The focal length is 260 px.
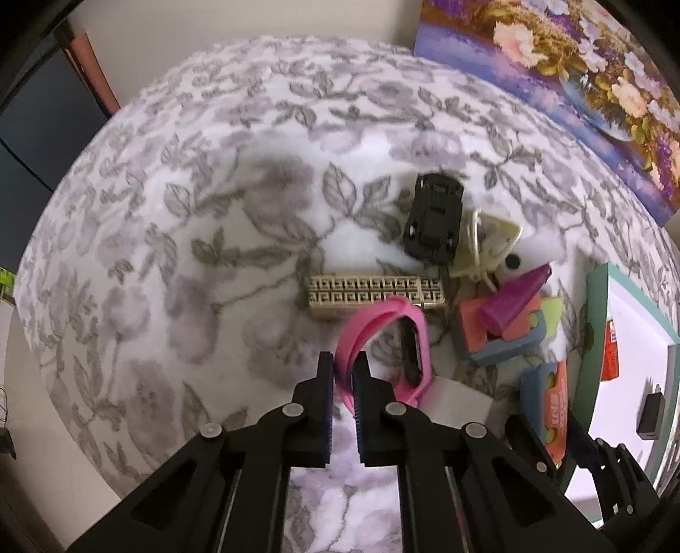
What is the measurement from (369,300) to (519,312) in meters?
0.091

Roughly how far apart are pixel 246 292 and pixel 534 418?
0.664 feet

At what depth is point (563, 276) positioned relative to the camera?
0.161m

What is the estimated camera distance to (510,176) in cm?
19.0

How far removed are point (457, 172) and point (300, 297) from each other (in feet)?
0.545

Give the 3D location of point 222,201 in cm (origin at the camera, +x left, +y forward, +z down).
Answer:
(9.3, 18.5, -7.3)

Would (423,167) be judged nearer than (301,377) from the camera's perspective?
No

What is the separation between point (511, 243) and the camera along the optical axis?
0.388ft

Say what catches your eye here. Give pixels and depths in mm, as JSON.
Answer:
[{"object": "flowered desk", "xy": [179, 238], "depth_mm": 177}, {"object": "black toy car", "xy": [434, 217], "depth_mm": 149}, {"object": "gold patterned bar", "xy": [374, 294], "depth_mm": 148}]

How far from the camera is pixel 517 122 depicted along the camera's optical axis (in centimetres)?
21.9

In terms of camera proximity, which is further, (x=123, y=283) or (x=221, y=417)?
(x=123, y=283)

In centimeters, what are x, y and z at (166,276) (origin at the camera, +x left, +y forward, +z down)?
(13.2, 16.8, -1.2)

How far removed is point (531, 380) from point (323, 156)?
223 mm

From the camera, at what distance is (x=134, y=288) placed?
0.166m

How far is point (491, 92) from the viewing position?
0.240 meters

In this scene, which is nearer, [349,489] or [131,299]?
[349,489]

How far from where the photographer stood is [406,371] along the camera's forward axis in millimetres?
139

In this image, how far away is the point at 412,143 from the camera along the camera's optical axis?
192mm
